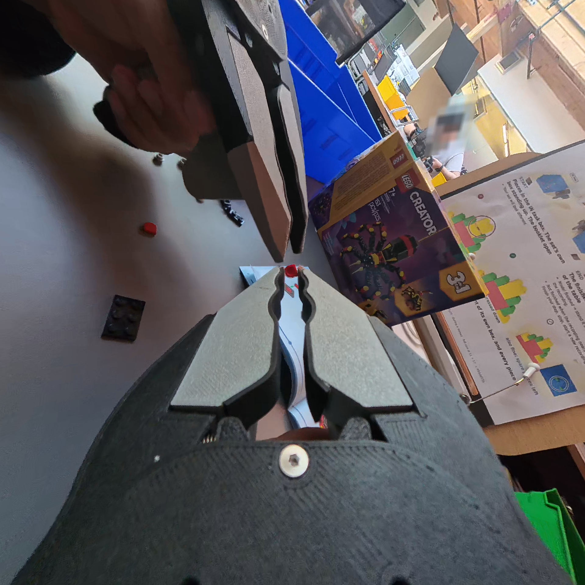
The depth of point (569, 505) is 1.296 m.
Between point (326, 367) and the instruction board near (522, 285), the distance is 0.355 m.
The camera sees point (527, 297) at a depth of 0.298 m.
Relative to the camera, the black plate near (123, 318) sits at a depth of 0.141 m.
